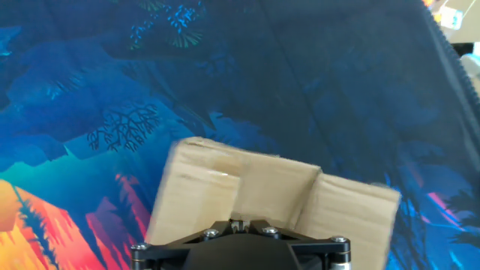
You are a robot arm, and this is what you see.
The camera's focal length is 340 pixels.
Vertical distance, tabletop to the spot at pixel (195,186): 6.4 inches
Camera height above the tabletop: 15.3 inches
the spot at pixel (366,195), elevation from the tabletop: 7.2 inches
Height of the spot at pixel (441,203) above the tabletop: 0.0 inches
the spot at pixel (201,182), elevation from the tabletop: 6.4 inches
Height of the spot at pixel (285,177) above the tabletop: 6.4 inches
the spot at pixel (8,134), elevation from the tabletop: 0.0 inches
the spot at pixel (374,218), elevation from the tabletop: 7.2 inches
